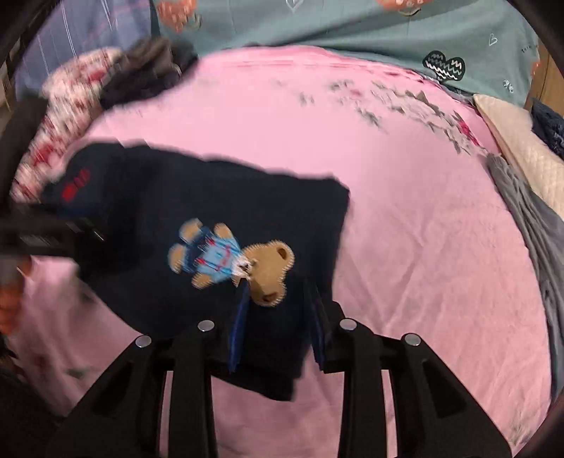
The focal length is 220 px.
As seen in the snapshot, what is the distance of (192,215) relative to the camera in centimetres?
14.8

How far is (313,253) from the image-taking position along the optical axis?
136 millimetres

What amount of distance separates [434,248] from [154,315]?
0.742ft

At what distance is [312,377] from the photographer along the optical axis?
0.11 metres

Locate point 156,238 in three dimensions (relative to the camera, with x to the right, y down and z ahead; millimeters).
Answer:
(-91, 6, 142)

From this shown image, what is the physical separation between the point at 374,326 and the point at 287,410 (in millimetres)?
78

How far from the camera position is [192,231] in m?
0.14

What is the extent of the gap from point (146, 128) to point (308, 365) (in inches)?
16.16

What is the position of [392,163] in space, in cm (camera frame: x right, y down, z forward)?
(12.9, -7.6, 21.5)

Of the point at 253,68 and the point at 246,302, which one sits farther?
the point at 253,68

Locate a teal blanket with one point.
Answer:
(352, 31)

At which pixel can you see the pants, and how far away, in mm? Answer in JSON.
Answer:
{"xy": [211, 197], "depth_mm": 154}

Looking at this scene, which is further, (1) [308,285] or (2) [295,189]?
(2) [295,189]

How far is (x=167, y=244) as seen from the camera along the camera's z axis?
0.459 feet

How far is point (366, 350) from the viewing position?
0.06 meters

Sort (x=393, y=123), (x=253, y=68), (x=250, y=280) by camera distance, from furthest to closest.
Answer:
(x=253, y=68) → (x=393, y=123) → (x=250, y=280)

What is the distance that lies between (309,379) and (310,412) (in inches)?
0.87

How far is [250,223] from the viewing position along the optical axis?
5.64 inches

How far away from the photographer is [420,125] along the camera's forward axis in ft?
0.87
